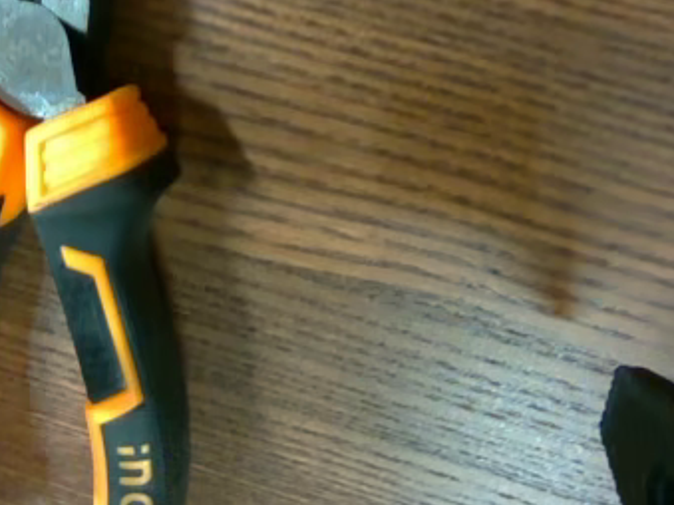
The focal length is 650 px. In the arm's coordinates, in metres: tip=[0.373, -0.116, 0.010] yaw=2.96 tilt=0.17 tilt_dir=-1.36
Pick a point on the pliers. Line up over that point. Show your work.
Pliers: at (18, 140)
Where the gripper would land: (302, 321)
Offset right in the image ≈ -0.040 m
Offset up in the image ≈ 0.036 m
Image right, in the arm's axes = (cos(yaw), sin(yaw)) = (cos(2.96), sin(2.96)) = (-0.984, 0.181)
Image up, in the arm's axes = (-sin(yaw), cos(yaw)) = (-0.181, -0.984)
Move = offset right × image right + offset up × image up = -0.040 × (-0.984, 0.181) + 0.036 × (-0.181, -0.984) = (0.033, -0.043) m
Goal = tip + move = (0.373, -0.116) + (0.033, -0.043) = (0.406, -0.159) m
Distance to move = √(0.033² + (-0.043)²) = 0.054 m
Lined up already (within 0.02 m)? 0.054 ≥ 0.02, so no
